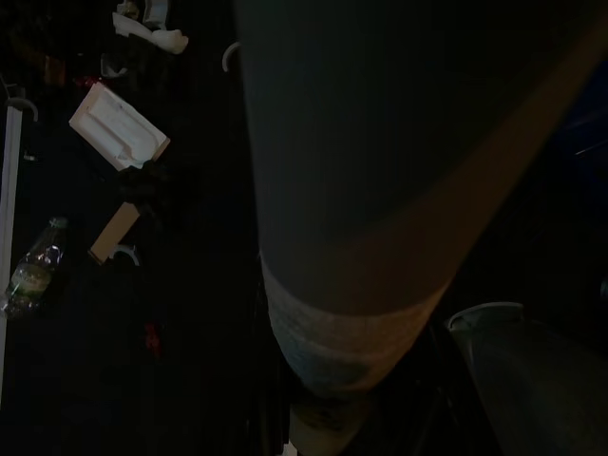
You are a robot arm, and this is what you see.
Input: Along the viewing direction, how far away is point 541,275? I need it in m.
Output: approx. 0.538 metres
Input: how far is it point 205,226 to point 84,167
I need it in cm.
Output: approx. 25.6 centimetres
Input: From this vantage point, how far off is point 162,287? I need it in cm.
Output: approx. 64.0 centimetres
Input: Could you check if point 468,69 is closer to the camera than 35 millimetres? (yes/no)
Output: no
